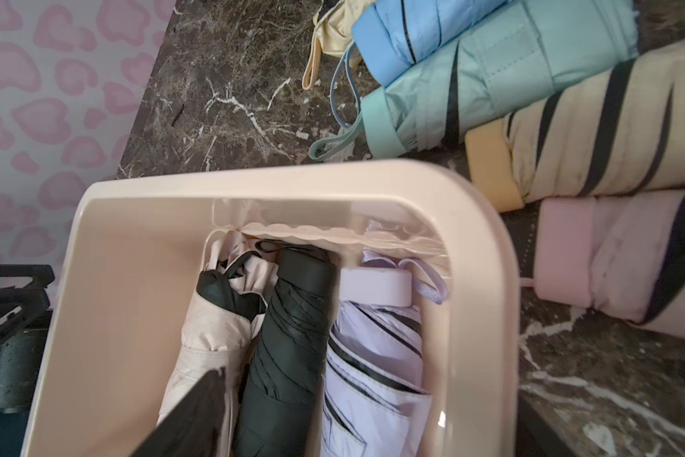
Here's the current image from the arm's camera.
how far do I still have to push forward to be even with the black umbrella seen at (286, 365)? 73 mm.
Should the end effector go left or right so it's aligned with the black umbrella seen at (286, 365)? Left.
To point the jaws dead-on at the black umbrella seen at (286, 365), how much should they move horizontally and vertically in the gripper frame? 34 mm to the left and 80 mm down.
